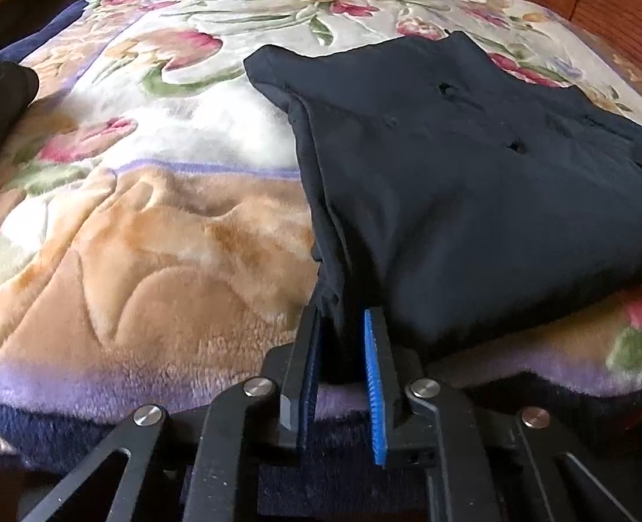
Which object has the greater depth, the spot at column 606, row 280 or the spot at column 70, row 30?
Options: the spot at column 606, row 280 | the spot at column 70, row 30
the spot at column 70, row 30
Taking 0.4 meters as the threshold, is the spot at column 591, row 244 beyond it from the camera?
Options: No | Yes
No
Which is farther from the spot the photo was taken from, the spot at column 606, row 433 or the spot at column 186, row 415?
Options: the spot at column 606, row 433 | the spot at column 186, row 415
the spot at column 606, row 433
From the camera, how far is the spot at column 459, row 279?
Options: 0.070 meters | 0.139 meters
0.139 meters
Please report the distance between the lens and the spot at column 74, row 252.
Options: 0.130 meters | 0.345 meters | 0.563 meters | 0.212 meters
0.130 meters
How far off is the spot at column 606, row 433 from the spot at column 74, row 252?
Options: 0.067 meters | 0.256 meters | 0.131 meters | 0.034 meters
0.256 meters
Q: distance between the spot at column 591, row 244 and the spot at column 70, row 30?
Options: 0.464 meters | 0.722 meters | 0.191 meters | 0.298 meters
0.722 meters
